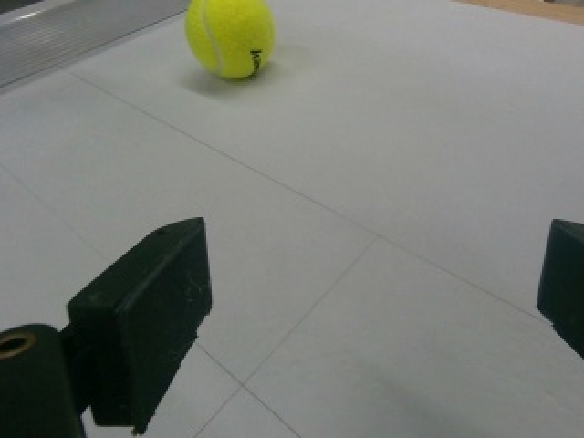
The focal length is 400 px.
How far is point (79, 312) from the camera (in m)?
0.060
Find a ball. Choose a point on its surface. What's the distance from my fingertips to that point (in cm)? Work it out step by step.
Where the fingertips would meet: at (368, 241), depth ≈ 11.2 cm
Ball: at (229, 37), depth ≈ 28.1 cm
Forward = object depth − fingertip depth = 28.1 − 11.2 = 16.9 cm
Right of the fingertips ≈ -8.5 cm
Down from the fingertips ≈ -13.5 cm
Distance = √(forward² + right² + down²) = √(16.9² + (-8.5)² + (-13.5)²) = 23.2 cm
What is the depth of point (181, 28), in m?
0.401
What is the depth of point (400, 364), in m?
0.157
